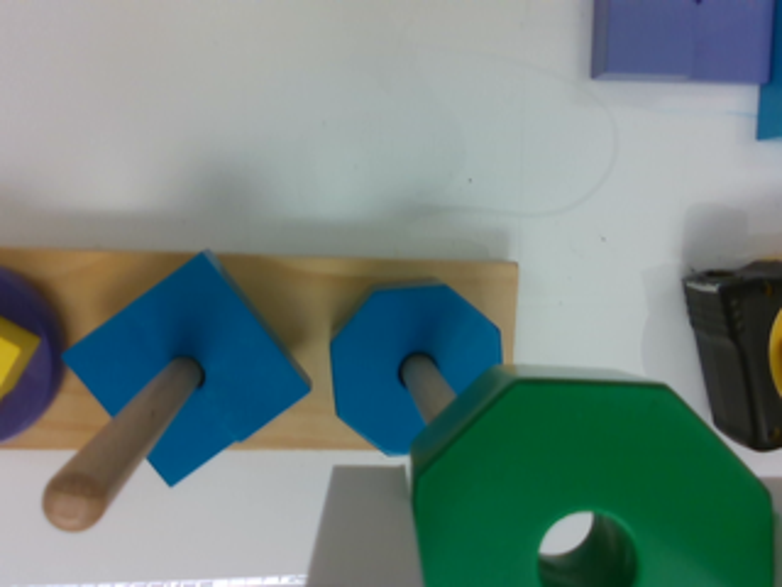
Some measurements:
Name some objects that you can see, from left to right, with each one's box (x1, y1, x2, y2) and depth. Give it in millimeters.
- wooden peg board: [0, 249, 518, 450], 328 mm
- purple round block: [0, 269, 64, 443], 299 mm
- yellow block: [0, 318, 39, 399], 283 mm
- blue block: [64, 252, 310, 484], 283 mm
- blue octagonal block: [332, 284, 501, 455], 302 mm
- blue block: [591, 0, 775, 86], 328 mm

